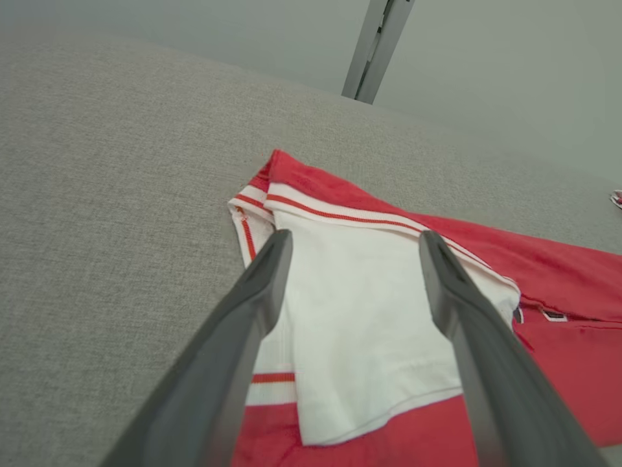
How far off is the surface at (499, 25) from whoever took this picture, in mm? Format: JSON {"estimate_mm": 589}
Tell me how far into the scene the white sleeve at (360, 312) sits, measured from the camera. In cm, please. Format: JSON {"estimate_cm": 19.5}
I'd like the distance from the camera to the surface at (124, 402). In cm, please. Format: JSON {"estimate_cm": 13.9}
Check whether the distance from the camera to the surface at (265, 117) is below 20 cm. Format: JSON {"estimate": false}
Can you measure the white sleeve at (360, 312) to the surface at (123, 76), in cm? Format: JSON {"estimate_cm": 29.2}
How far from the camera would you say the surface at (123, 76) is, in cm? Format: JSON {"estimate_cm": 29.2}
